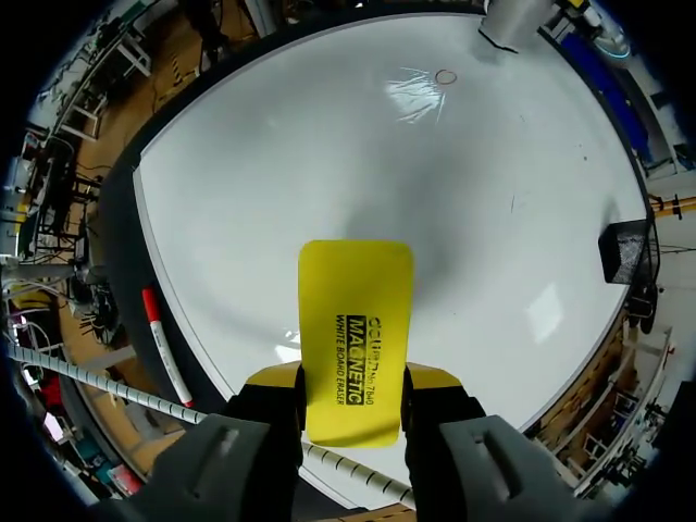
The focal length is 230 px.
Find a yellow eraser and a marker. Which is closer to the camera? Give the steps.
Yellow eraser: at (356, 283), depth ≈ 9.8 cm
Marker: at (182, 396), depth ≈ 17.7 cm
Depths: 9.8 < 17.7
Closer: yellow eraser
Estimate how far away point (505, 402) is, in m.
0.179
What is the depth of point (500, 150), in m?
0.178
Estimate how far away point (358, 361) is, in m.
0.096
